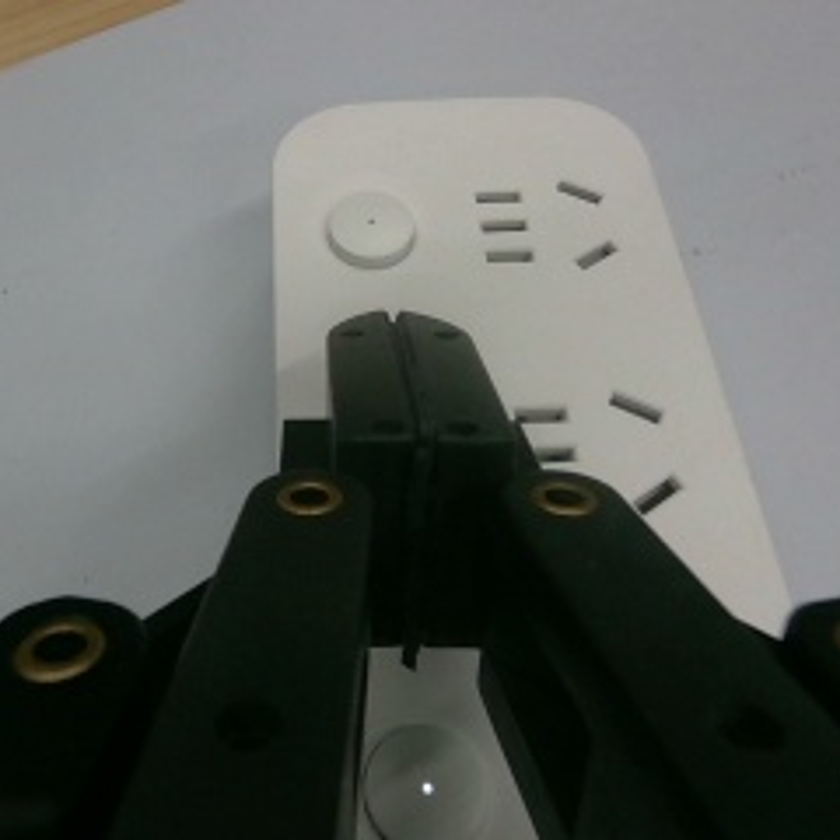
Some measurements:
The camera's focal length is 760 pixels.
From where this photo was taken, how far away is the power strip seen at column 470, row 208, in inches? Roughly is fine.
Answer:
5
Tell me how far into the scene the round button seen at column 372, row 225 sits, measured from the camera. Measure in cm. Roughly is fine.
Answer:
13
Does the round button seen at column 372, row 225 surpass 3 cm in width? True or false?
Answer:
false
